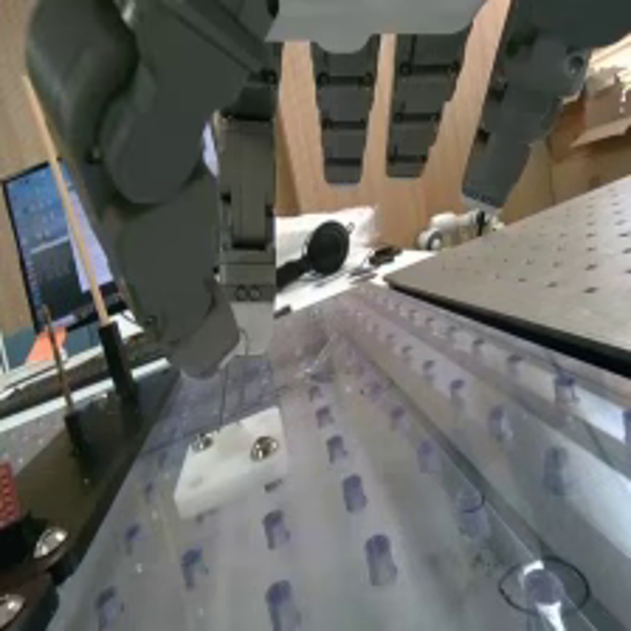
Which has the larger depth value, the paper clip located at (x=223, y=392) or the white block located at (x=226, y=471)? The paper clip.
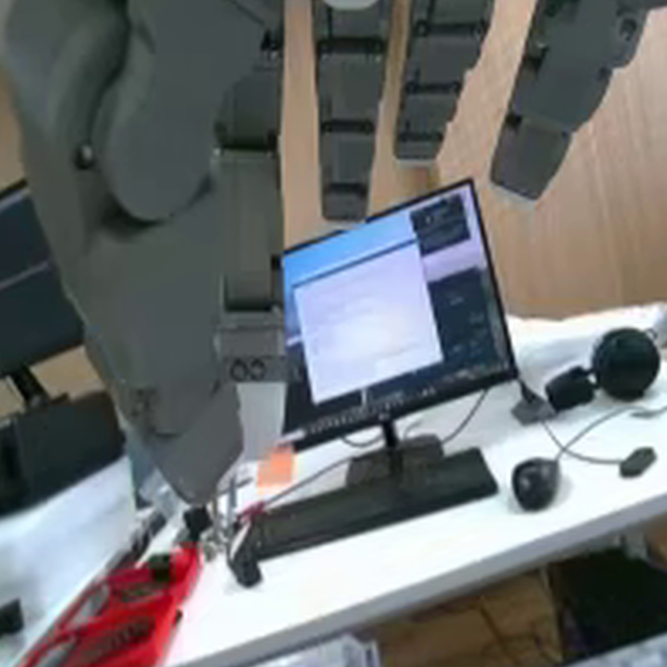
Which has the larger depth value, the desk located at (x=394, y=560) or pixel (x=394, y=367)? Pixel (x=394, y=367).
